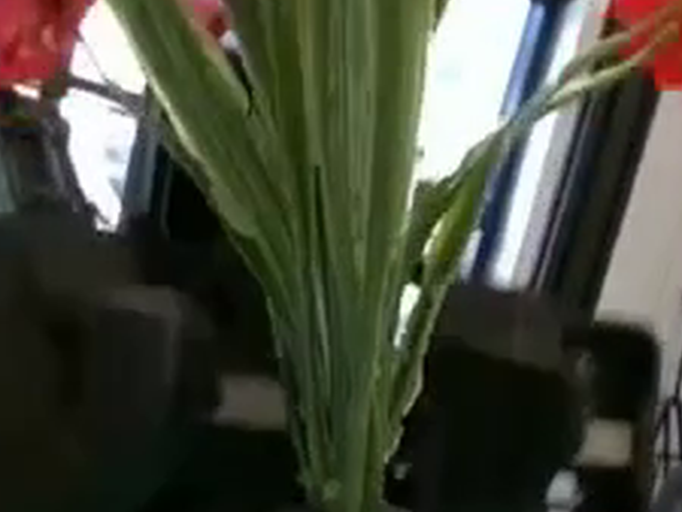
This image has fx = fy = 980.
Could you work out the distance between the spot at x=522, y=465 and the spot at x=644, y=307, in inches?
134.7
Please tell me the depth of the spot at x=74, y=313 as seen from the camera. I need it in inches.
6.2
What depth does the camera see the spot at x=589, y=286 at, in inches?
23.8
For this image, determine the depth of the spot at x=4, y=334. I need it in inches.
6.1
